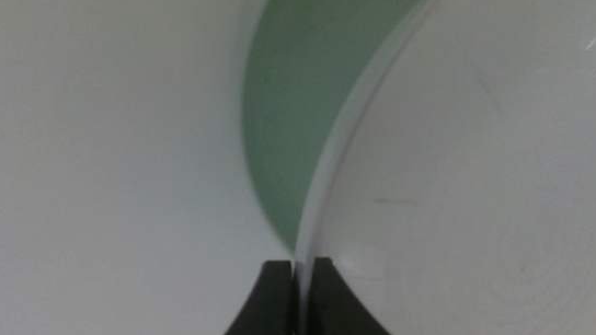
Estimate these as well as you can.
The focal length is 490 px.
how far away is point <428, 247> from the camera in this shot
Reply in plain English.
Answer:
The range from the camera to point <428, 247> is 138 millimetres.
So how far away from us is point <442, 114> in this picture? Reply in plain English.
Answer:
Looking through the camera, point <442, 114> is about 126 millimetres away.
In this picture, how far from the camera is point <127, 106>? Reply in plain English.
Answer:
From where the picture was taken, point <127, 106> is about 203 millimetres away.
Say whether point <21, 160> sits closer to the lens than point <455, 42> does. Yes or no?
Answer:
No
What is the distance between the camera and point <219, 126>? Reply in plain English.
Answer:
Point <219, 126> sits 209 millimetres from the camera.
Is the gap between the camera and point <534, 166> smaller than 300 millimetres? Yes or no?
Answer:
Yes
what is distance between point <442, 114> and point <455, 42>
Reply in plain English.
Answer:
Between point <442, 114> and point <455, 42>, the distance is 18 millimetres.
